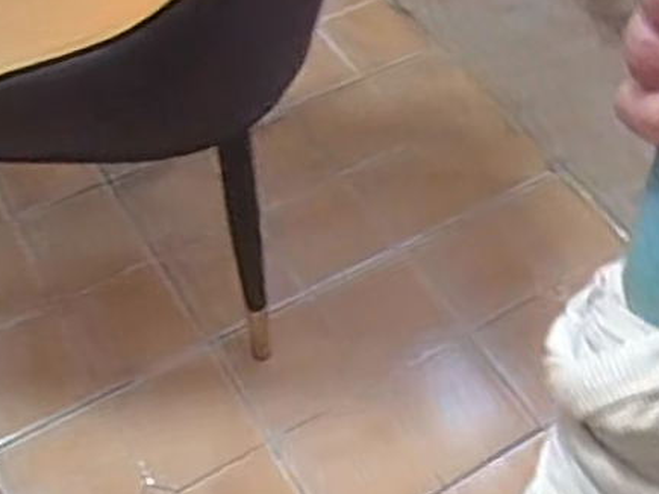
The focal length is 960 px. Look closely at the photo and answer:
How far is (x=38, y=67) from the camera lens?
0.78 meters

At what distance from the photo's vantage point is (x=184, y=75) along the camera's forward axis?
81.3cm

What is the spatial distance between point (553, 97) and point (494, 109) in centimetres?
17.5

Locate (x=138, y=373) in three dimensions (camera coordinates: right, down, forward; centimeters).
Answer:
(-24.0, 15.8, 121.1)

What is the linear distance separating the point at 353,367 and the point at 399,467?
140 millimetres

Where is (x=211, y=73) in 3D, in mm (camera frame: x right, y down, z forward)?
(-103, -152, 826)

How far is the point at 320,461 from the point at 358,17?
0.79 meters

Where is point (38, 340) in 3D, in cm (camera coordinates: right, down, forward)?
(-36.7, 11.7, 120.3)

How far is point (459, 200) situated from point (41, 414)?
2.188 feet

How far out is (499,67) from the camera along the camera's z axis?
1434 mm

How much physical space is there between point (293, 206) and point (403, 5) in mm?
478

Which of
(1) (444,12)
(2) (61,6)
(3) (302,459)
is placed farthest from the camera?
(1) (444,12)

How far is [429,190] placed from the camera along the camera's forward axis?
57.25 inches

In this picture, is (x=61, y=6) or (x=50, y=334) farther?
(x=50, y=334)

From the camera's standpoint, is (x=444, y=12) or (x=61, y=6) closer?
(x=61, y=6)

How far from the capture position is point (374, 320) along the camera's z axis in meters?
1.31

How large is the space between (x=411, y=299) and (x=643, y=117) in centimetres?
108.4

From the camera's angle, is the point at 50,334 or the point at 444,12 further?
the point at 444,12

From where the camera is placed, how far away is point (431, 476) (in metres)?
1.19

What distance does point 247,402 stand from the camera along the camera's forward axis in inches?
47.18

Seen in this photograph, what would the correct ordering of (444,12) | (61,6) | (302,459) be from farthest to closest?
1. (444,12)
2. (302,459)
3. (61,6)

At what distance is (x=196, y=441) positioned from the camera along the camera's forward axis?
1171 mm

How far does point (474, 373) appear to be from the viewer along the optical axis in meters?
1.28
